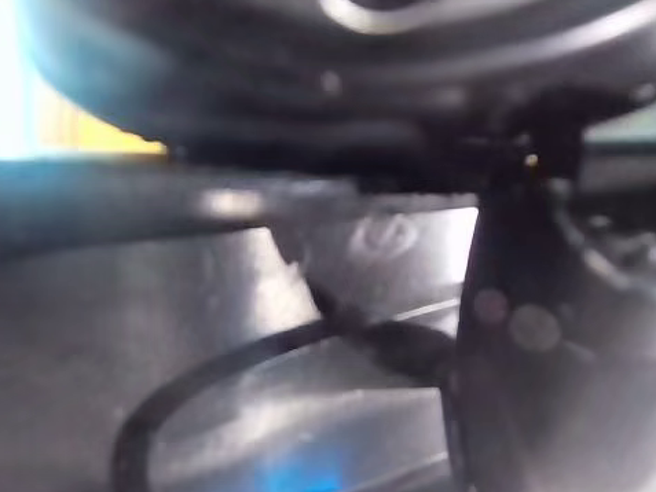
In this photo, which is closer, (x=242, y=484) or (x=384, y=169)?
(x=384, y=169)

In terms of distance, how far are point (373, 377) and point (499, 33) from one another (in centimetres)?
8.3

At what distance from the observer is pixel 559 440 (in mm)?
59

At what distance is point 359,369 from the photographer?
103mm

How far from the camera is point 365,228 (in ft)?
0.289

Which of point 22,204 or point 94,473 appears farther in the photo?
point 94,473

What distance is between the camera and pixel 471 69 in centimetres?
4.6

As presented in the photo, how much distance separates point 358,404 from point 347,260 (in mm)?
42

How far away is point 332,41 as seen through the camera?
0.153 ft

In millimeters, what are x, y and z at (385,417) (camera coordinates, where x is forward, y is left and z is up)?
(110, -16, -47)

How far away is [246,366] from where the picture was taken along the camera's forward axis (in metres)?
0.092

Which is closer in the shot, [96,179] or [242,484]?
[96,179]

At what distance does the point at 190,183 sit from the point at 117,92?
1.4 centimetres

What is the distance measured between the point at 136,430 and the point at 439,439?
8.3cm

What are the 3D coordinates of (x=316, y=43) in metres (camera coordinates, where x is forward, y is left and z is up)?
(0.047, 0.001, 0.022)

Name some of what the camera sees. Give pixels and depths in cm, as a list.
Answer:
- glossy shell [178, 369]: 8.4 cm

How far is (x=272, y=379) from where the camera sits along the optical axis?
9.6cm

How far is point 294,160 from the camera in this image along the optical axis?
62mm
